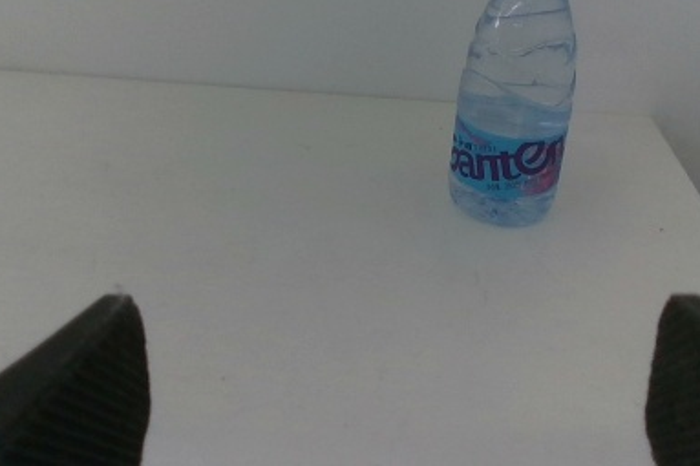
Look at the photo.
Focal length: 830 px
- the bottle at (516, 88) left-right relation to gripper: right
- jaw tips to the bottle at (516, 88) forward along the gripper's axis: 32.9 cm
